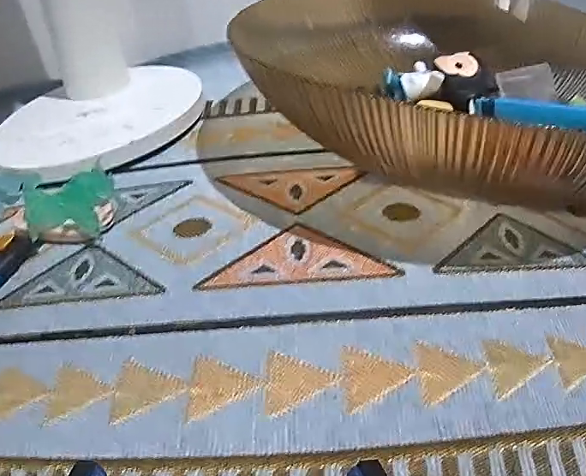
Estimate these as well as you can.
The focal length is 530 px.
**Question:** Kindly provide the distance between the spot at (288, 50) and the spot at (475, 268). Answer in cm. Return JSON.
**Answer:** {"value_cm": 19.0}

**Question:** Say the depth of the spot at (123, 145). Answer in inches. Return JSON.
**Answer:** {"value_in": 11.5}

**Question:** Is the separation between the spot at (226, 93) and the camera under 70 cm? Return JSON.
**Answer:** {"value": true}

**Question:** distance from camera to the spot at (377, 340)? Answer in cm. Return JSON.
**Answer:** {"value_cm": 18.9}

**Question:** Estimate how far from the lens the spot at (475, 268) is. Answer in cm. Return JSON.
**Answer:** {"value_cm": 21.8}

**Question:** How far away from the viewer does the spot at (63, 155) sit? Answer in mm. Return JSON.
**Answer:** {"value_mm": 294}

